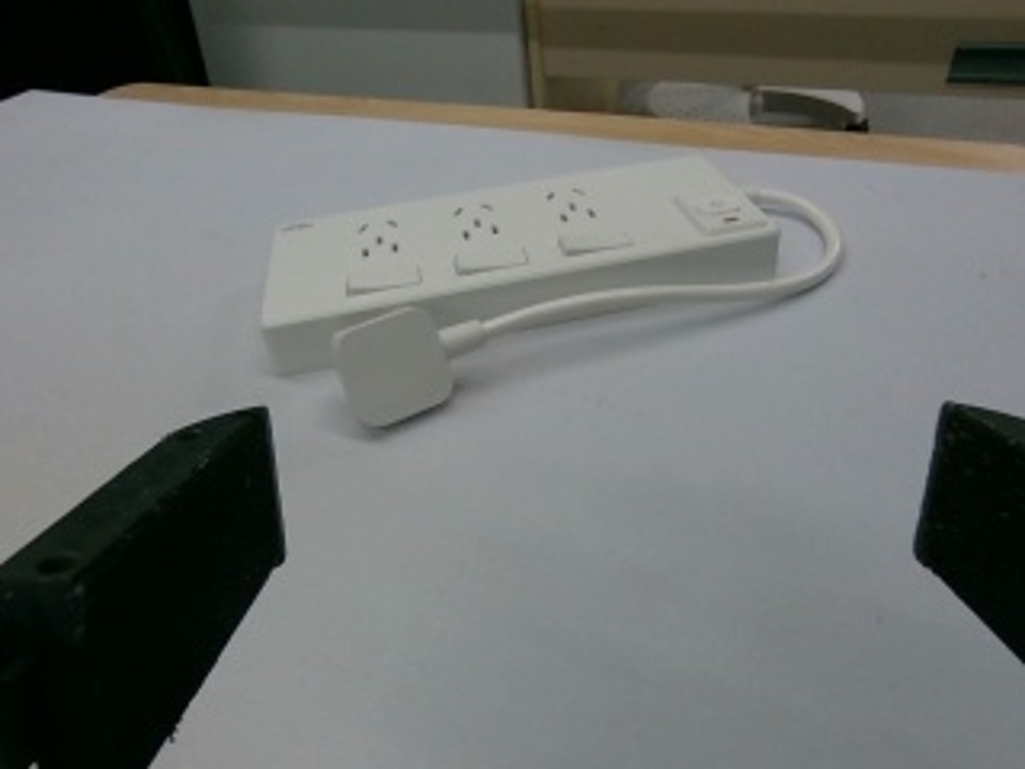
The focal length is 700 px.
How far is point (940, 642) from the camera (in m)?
0.173
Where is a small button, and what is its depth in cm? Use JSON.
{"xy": [587, 241], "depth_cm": 28.9}
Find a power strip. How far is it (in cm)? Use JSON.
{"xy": [475, 254], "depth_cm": 28.6}
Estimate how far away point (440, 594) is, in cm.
19.5
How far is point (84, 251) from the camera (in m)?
0.375
